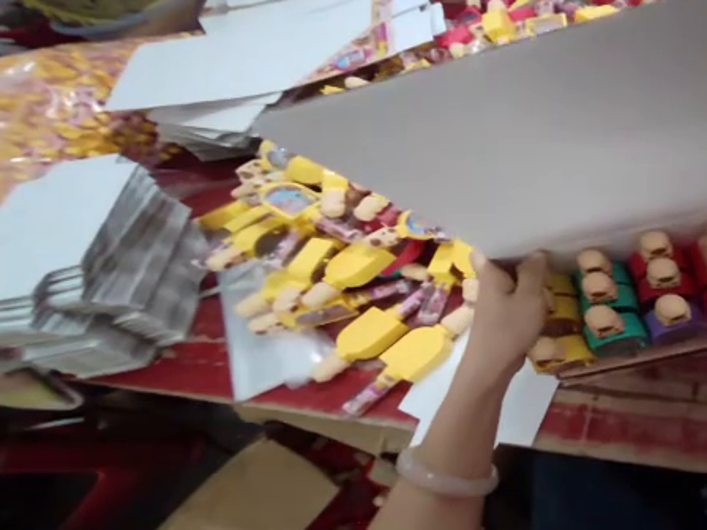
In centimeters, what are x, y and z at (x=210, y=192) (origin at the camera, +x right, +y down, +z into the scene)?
(-21.9, -16.9, 106.4)

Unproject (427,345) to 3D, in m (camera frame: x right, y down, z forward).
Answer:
(0.079, 0.118, 0.581)

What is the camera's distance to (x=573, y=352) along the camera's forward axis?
0.371 meters

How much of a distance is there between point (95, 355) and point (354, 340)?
294 millimetres

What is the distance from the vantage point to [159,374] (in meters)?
0.808

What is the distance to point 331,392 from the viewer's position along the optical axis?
2.088 feet

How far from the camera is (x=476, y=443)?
0.337 meters

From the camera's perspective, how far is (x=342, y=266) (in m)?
0.642

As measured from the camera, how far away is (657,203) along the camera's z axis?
0.297m

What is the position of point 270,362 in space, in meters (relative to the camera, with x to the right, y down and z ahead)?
(-0.078, 0.146, 0.690)

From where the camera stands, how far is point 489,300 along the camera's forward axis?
35.8cm

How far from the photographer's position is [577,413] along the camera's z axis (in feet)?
1.546

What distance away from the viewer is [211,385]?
74.6 cm
